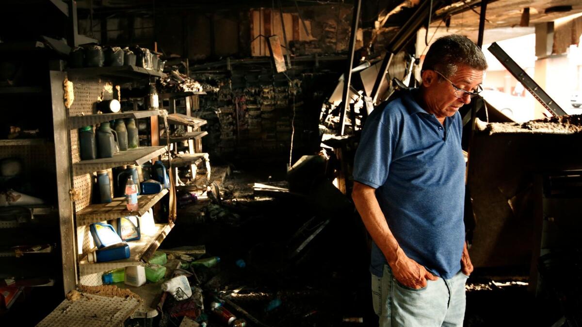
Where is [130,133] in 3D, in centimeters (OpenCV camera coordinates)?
(-150, -28, 397)

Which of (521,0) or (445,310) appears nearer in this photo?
(445,310)

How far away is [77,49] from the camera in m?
3.03

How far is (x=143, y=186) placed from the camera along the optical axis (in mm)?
3865

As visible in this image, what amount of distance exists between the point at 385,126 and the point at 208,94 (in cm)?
969

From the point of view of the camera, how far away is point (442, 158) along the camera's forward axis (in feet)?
5.90

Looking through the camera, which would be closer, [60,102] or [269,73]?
[60,102]

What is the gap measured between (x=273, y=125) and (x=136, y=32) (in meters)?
4.20

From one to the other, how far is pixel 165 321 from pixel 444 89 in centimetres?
270

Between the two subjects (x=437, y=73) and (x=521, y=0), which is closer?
(x=437, y=73)

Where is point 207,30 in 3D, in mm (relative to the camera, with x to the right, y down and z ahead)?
(-2138, -3402, 10867)

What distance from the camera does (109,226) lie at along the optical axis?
136 inches

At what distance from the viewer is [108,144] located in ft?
10.8

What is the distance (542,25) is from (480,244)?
7.51 m

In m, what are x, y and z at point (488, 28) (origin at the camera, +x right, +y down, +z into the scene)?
(4.40, -3.01, 9.47)

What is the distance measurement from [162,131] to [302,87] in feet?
16.8

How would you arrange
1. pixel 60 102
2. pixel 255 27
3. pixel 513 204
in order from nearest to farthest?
pixel 60 102, pixel 513 204, pixel 255 27

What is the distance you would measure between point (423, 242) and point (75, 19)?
3.11 metres

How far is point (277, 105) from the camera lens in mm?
11102

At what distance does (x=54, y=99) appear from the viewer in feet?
9.25

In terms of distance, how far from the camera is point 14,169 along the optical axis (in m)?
3.20

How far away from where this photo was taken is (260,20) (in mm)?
10805

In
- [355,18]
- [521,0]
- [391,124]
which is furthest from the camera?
[521,0]
